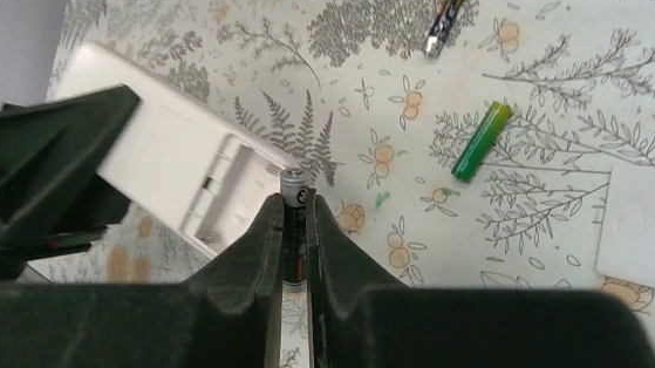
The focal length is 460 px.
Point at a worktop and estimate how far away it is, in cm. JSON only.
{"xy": [582, 38], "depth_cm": 21.8}
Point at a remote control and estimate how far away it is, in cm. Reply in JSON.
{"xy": [168, 143], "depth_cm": 19.7}
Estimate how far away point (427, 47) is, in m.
0.260
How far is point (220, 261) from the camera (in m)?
0.092
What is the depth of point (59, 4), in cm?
64.1
